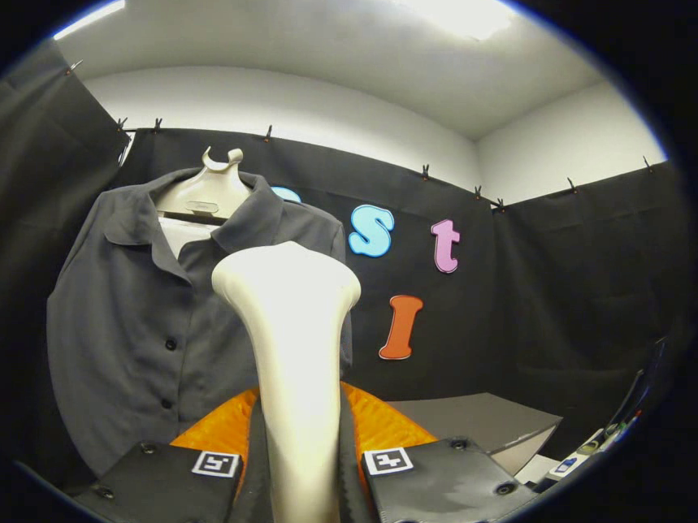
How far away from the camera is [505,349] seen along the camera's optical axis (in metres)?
1.133

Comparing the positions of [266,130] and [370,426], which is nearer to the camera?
[370,426]

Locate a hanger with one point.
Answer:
(208,188)

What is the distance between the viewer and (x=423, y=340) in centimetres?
109.4

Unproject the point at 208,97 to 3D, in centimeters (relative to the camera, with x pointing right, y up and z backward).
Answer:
(-107.7, 162.9, -158.4)

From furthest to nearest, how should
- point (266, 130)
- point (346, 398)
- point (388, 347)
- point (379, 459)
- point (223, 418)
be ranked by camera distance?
point (266, 130) > point (388, 347) > point (346, 398) > point (223, 418) > point (379, 459)

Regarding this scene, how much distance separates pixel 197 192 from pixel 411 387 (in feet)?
3.785

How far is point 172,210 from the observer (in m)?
0.312

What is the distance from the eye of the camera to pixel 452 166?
7.428 ft

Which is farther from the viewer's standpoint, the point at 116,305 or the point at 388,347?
the point at 388,347

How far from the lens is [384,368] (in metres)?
1.021

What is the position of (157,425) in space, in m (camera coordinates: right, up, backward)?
(-0.239, -0.247, -0.212)

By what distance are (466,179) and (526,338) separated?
5.942ft

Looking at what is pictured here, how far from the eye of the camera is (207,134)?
107.6 centimetres

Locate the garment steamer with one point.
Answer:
[291, 330]

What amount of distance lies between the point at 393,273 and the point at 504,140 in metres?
2.234

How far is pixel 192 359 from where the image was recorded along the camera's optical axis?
0.838ft

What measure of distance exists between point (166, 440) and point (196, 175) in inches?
18.21

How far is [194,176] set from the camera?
35.8 centimetres
